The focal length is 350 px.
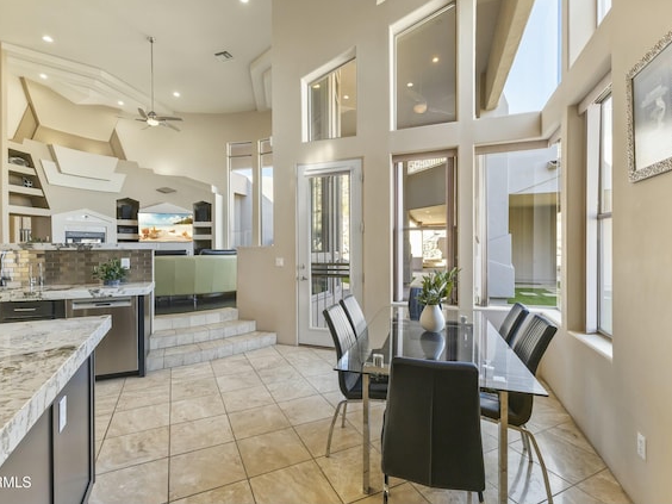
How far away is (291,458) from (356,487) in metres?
0.47

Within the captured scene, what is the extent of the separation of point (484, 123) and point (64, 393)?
4.10 metres

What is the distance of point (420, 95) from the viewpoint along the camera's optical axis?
4.13m

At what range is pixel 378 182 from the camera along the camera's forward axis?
13.6ft

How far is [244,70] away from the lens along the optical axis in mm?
7481

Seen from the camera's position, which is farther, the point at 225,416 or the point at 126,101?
the point at 126,101

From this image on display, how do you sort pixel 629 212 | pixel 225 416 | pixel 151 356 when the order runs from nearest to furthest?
1. pixel 629 212
2. pixel 225 416
3. pixel 151 356

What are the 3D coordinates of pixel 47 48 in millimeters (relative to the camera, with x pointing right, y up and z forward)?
(-5560, 3917, 6480)

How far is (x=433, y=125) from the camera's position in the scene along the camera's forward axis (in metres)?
3.94

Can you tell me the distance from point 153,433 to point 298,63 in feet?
14.6

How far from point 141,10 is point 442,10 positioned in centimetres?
464

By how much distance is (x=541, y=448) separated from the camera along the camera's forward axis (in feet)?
7.56

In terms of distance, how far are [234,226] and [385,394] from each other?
9.26 meters

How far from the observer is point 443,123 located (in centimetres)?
395

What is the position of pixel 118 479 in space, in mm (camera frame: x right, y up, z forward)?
(-1251, -1307, 1955)

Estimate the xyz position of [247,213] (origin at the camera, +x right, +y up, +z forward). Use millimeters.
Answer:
(-2837, 1215, 10912)

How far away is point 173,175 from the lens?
10.1 metres

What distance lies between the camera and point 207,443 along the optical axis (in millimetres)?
2319

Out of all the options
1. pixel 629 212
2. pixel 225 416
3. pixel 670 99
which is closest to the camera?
pixel 670 99

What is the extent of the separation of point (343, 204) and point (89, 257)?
9.63ft

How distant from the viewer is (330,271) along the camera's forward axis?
14.7 ft

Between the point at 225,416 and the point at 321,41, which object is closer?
the point at 225,416
